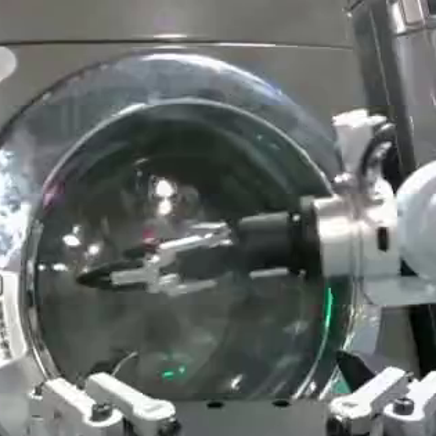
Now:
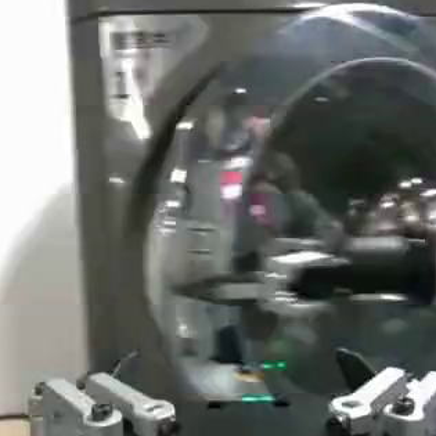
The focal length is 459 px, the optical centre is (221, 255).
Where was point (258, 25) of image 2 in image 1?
[71, 56]
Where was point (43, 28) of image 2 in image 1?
out of view
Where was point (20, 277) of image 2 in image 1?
out of view
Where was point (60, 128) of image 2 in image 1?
out of view
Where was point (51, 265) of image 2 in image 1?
out of view
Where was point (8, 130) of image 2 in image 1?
out of view
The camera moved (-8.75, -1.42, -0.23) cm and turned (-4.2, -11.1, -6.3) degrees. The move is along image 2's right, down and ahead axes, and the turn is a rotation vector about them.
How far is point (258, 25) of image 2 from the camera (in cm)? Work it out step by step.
Same point in image 1: (71, 56)
Lens distortion: small
With the camera's turn undone = (71, 56) rotated by (4.2, 11.1, 6.3) degrees = (185, 13)
Disparity in x = 185 - 258 = -73 px
Pixels from centre = 185 - 221 = -36 px
Depth = (focal length * move right - pixels from centre * move ahead) / disparity = (459 * (-8.75) - (-36) * (-0.23)) / (-73) = (-4016.25 - 8.28) / (-73) = -4024.53 / (-73) = 55.1 cm
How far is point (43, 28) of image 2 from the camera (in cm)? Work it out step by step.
Same point in image 1: out of view, so can't triangulate
Depth by eye: about 123.1 cm
